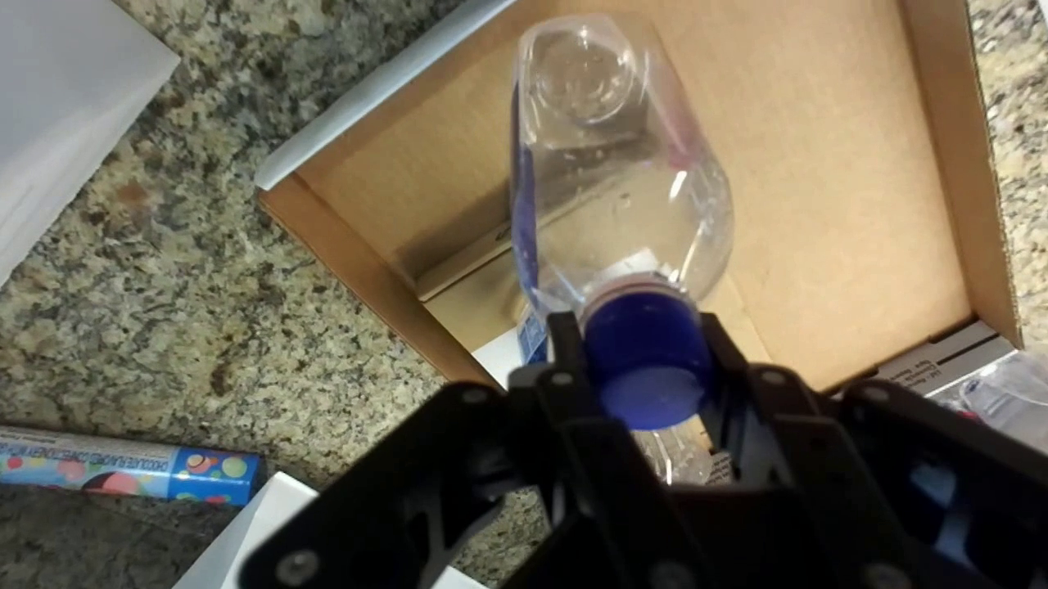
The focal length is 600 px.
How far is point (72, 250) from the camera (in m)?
0.336
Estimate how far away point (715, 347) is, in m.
0.147
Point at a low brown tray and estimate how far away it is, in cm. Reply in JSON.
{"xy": [835, 187], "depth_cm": 36.8}
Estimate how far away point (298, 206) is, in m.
0.312
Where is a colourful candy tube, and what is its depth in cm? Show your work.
Position in the image: (123, 465)
Endpoints: (127, 494), (133, 441)
Apparent size = √((133 - 127)² + (494 - 441)²) = 53 px
Actual size ≈ 3.4 cm
Depth = focal length · actual size / apparent size = 600 · 3.4 / 53 = 38.5 cm
